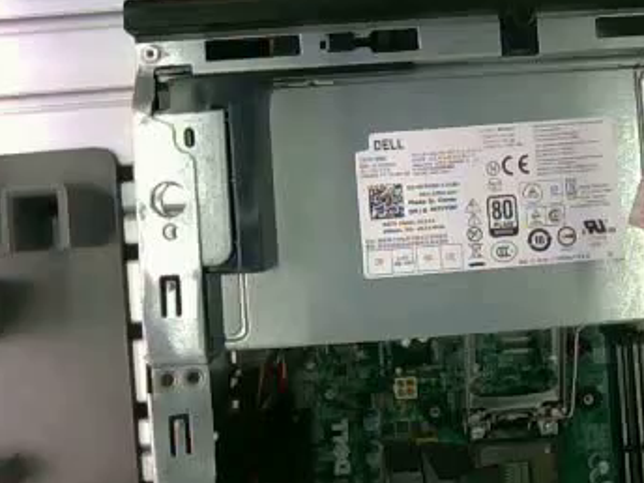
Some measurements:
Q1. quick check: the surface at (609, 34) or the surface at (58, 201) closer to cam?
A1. surface at (609, 34)

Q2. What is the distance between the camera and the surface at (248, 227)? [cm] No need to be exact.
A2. 21

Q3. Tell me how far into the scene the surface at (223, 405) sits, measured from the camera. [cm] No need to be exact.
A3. 22

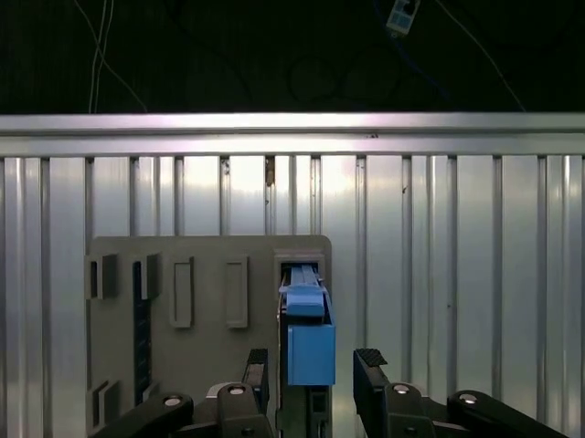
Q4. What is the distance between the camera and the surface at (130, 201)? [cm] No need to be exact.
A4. 32

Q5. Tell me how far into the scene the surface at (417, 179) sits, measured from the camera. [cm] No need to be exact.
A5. 32

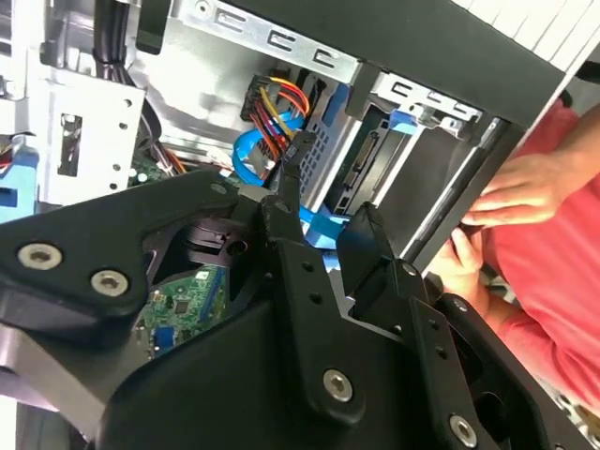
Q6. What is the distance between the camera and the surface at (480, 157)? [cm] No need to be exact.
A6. 24

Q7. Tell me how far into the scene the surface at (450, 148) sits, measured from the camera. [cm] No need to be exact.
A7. 26

